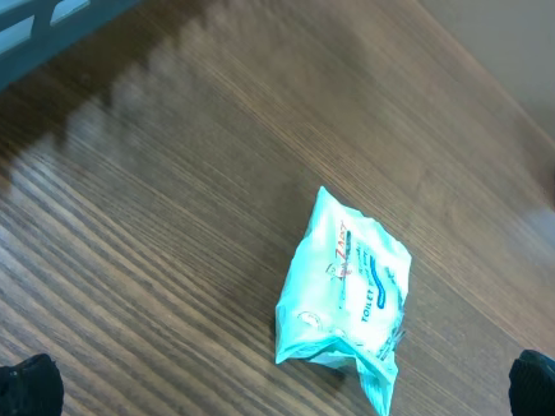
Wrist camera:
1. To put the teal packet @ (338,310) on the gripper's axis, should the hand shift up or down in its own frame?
down
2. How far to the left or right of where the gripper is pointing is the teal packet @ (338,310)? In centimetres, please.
2.2 cm right
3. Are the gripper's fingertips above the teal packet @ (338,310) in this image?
no
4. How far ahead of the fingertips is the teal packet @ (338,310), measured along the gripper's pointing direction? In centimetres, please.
10.1 cm
